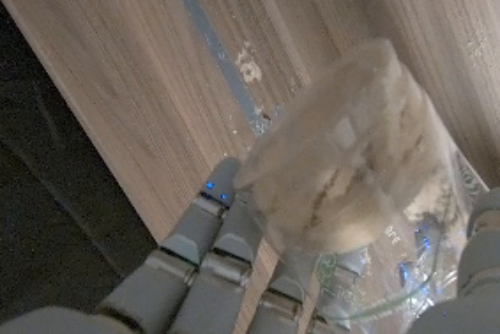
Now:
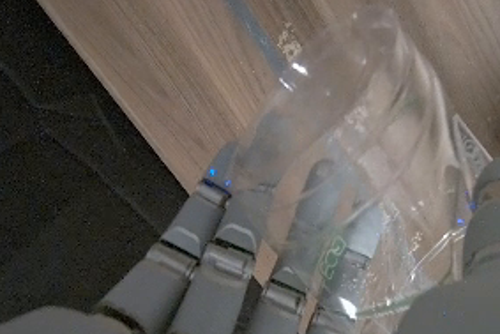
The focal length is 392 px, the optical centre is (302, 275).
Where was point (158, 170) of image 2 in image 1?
[100, 171]
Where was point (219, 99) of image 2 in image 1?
[172, 108]
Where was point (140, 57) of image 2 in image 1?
[92, 51]
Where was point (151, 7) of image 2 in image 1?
[108, 2]
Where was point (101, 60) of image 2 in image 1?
[49, 48]
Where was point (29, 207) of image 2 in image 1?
out of view
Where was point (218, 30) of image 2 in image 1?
[176, 38]
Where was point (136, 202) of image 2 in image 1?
[71, 201]
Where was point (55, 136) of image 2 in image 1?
out of view
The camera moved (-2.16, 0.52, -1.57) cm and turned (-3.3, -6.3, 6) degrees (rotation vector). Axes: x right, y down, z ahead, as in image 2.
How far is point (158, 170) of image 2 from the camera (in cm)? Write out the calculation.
In image 1: (100, 171)
Lens distortion: small, but non-square pixels can throw off triangulation
Depth: about 63.3 cm
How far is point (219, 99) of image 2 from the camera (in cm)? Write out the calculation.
In image 1: (172, 108)
Lens distortion: small, but non-square pixels can throw off triangulation
Depth: about 51.8 cm
